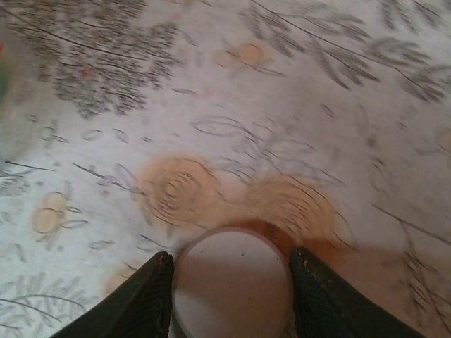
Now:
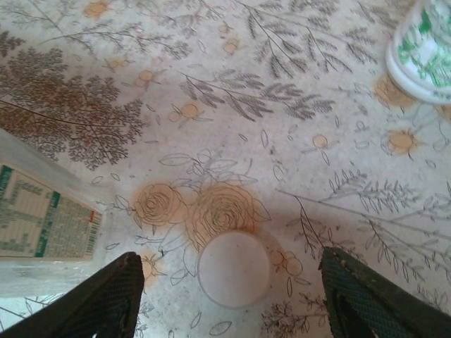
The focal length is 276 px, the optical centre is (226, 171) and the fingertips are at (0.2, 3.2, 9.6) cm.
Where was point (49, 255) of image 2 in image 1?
out of view
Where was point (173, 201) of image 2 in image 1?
[205, 191]
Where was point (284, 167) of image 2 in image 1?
[387, 171]
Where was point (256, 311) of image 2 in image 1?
out of view
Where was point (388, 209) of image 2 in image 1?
out of view
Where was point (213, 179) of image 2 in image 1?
[274, 167]
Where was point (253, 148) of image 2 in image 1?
[342, 131]
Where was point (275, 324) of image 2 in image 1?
out of view
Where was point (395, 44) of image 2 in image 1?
out of view
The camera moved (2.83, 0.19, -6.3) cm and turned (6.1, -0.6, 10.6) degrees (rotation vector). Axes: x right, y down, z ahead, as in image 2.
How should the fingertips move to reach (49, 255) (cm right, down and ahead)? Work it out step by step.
Same point in image 1: out of view, so can't triangulate
Estimated depth ≈ 11.6 cm
Right of the camera ≈ -7.6 cm
Down from the camera ≈ 3.6 cm
Offset = (right, down, depth) − fingertips = (-7.6, 3.6, 11.6) − (0.2, 3.2, 9.6) = (-7.8, 0.4, 2.0) cm
Between the fingers? no
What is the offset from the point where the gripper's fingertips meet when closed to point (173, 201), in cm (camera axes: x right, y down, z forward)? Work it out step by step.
Same point in image 1: (205, 191)
Lens distortion: small
Corrected for the turn = (205, 191) rotated by (-6.1, 0.6, -10.6) degrees = (214, 224)
Shift in x = 214 − 173 = 41 px
Pixels from centre = 214 − 226 = -12 px
Depth = (focal length × move right − pixels from centre × move ahead) / shift = (276 × 2.83 − (-12) × (-6.3)) / 41 = (781.08 − 75.6) / 41 = 705.48 / 41 = 17.2 cm
Right of the camera = (x − centre x) × depth / focal length = (173 − 226) × 17.2 / 276 = -3.3 cm
Down from the camera = (y − centre y) × depth / focal length = (201 − 171) × 17.2 / 276 = 1.9 cm
Offset = (right, down, depth) − fingertips = (-3.3, 1.9, 17.2) − (0.2, 3.2, 9.6) = (-3.5, -1.3, 7.6) cm
Between the fingers? no
